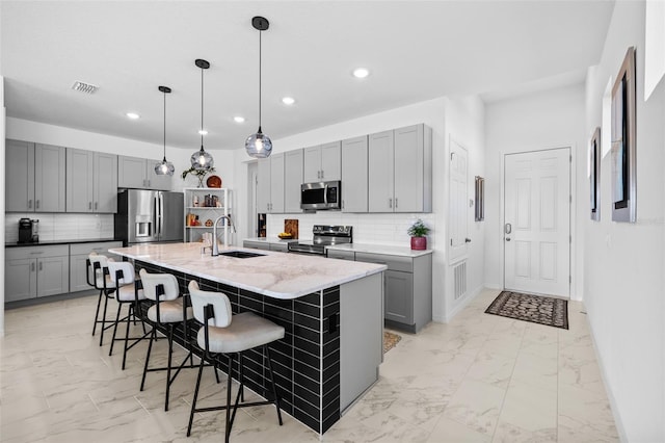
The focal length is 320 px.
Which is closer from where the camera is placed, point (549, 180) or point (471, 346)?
point (471, 346)

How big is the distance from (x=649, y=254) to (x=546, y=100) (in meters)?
4.62

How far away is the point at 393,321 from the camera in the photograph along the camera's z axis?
3.74 meters

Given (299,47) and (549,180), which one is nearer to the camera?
(299,47)

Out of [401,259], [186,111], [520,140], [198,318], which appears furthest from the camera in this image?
[520,140]

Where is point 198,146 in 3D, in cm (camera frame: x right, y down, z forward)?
(-272, -154, 661)

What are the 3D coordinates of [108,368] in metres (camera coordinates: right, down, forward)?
(-1.94, 1.28, 2.81)

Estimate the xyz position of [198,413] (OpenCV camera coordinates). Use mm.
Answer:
(-899, 1290, 2182)

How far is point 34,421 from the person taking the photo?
211 cm

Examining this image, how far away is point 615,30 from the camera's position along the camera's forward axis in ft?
7.21

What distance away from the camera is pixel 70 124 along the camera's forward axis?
16.6 ft

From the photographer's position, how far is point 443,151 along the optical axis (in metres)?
3.93

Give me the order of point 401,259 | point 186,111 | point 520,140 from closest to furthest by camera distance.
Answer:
point 401,259, point 186,111, point 520,140

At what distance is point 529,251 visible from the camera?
5.24 m

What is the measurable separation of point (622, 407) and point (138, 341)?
3.86m

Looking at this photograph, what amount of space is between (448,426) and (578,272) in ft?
13.4

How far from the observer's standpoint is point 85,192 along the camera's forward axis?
540 cm

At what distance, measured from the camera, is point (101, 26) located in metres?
2.49

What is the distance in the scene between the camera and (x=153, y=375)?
8.80 feet

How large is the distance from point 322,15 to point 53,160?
16.8 feet

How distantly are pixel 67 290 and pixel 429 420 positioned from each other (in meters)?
5.59

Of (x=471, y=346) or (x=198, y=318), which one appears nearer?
(x=198, y=318)

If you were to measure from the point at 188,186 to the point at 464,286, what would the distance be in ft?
18.4
